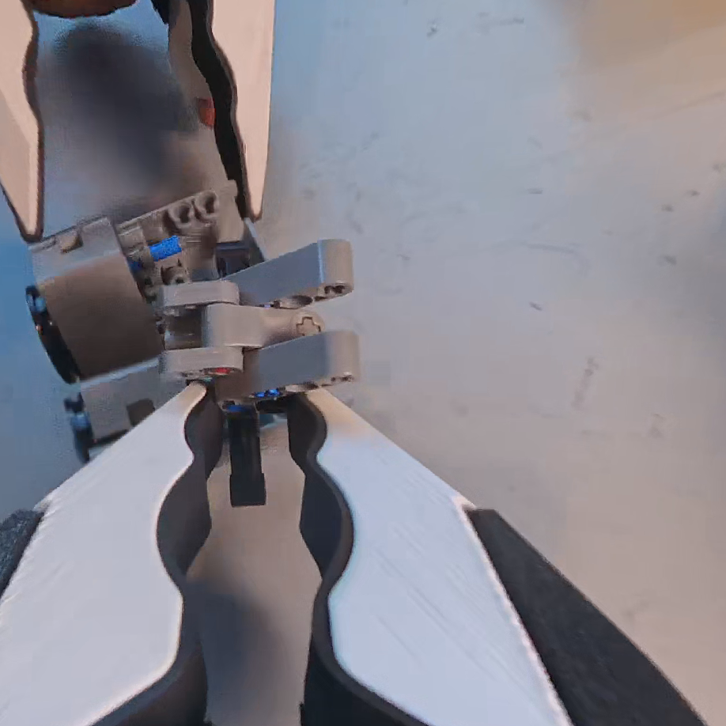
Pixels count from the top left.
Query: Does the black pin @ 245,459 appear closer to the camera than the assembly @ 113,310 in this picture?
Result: Yep
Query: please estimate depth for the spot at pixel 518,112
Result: About 0.250 meters
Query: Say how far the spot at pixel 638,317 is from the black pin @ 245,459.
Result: About 0.133 meters
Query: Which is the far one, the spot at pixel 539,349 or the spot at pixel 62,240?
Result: The spot at pixel 539,349
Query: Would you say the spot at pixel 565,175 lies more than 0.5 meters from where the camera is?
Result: Nope
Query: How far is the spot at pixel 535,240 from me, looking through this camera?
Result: About 0.223 meters
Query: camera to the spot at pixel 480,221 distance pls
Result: About 0.228 meters
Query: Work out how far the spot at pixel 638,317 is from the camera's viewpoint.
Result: About 0.209 meters
